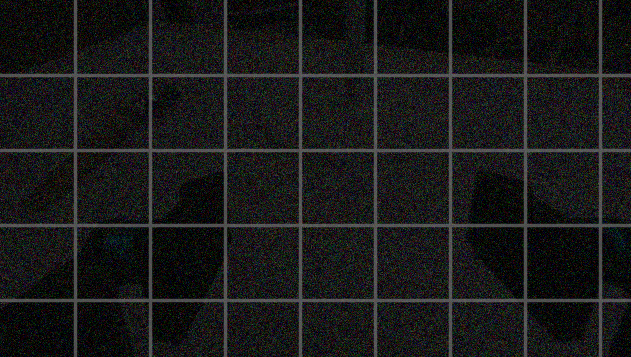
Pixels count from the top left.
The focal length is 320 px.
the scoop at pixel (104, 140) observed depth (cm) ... 32
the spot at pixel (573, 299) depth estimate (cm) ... 6
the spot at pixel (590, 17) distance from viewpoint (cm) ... 180
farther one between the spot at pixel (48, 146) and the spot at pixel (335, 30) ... spot at pixel (335, 30)
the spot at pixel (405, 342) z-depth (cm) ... 17
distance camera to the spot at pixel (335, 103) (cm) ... 35
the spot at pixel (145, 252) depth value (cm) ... 6
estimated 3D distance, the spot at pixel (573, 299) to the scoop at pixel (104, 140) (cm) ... 37
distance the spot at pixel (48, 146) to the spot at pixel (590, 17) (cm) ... 249
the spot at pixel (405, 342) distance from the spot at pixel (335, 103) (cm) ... 24
